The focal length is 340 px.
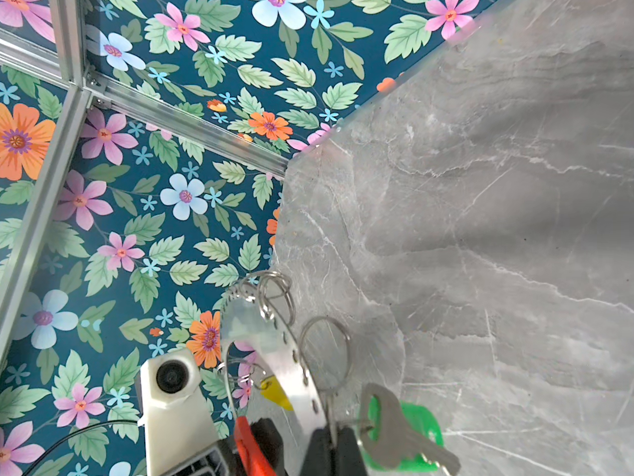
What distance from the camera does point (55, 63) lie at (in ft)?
1.956

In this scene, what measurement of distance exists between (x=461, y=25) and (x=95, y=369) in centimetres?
73.5

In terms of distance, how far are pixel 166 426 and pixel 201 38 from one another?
1.587 ft

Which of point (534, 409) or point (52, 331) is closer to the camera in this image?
point (534, 409)

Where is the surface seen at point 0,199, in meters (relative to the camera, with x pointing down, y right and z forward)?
(-0.056, -0.497, 0.559)

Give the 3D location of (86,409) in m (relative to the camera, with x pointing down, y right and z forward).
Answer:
(0.269, -0.383, 0.572)

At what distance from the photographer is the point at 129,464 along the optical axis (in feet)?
1.930

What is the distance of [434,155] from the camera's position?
372 mm

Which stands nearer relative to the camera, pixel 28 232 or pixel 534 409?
pixel 534 409

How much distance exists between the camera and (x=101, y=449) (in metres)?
0.573

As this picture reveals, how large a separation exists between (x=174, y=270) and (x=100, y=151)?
0.790ft

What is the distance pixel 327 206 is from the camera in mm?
549

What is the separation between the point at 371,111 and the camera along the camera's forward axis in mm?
508

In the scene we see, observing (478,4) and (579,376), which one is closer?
(579,376)

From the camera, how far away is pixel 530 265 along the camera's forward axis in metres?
0.254

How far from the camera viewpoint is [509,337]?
25.3cm

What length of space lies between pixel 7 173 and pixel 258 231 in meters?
0.429
